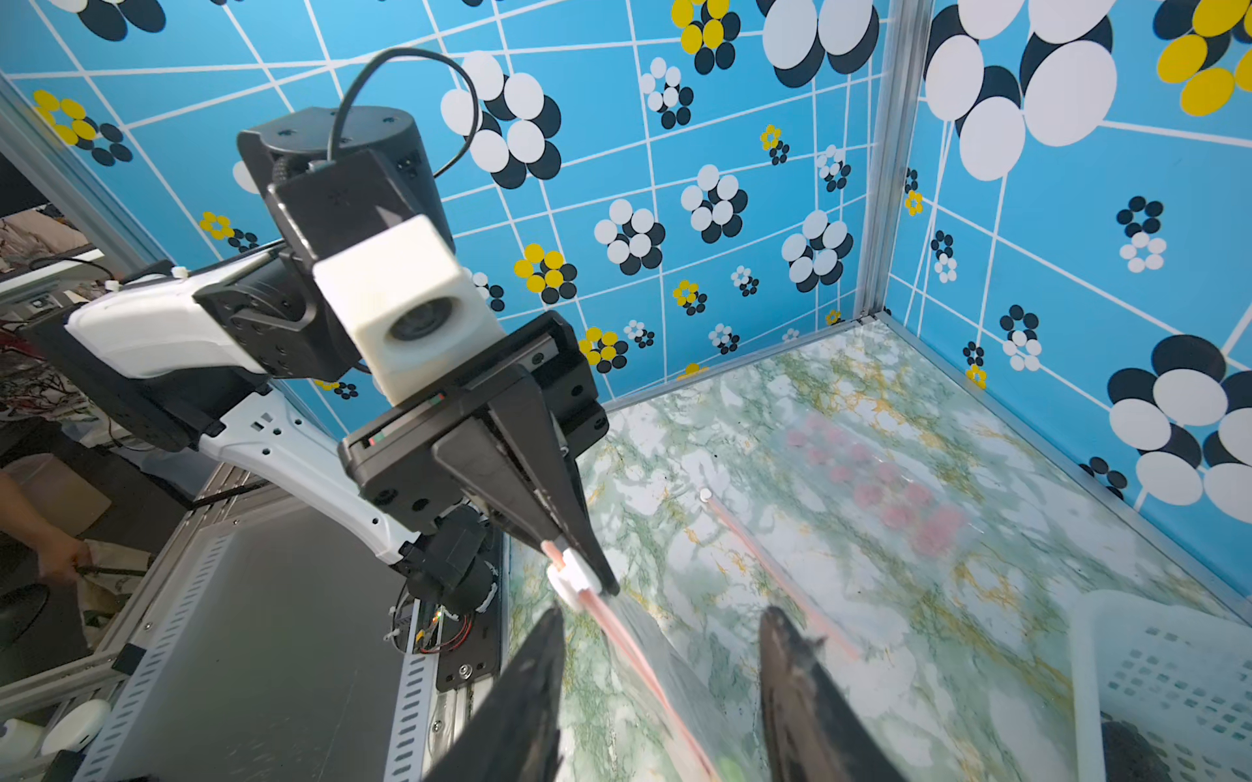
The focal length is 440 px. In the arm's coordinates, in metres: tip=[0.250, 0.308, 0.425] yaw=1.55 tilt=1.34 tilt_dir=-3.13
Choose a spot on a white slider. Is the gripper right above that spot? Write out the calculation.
White slider: pixel (572, 575)
Spot straight below the gripper: below the image
Error right in the image ≈ -0.032 m
Error up in the image ≈ 0.031 m
Image right, in the arm's axes = (cos(yaw), sin(yaw)) = (cos(1.55), sin(1.55)) = (0.021, 1.000)
Image up, in the arm's axes = (-sin(yaw), cos(yaw)) = (-1.000, 0.021)
Move = error right × image right + error up × image up = -0.032 × (0.021, 1.000) + 0.031 × (-1.000, 0.021) = (-0.032, -0.031) m
New position = tip + move = (0.250, 0.308) + (-0.032, -0.031) = (0.218, 0.277) m
Length of the move = √((-0.032)² + (-0.031)²) = 0.045 m
Lined up (within 0.02 m)? 0.045 ≥ 0.02, so no
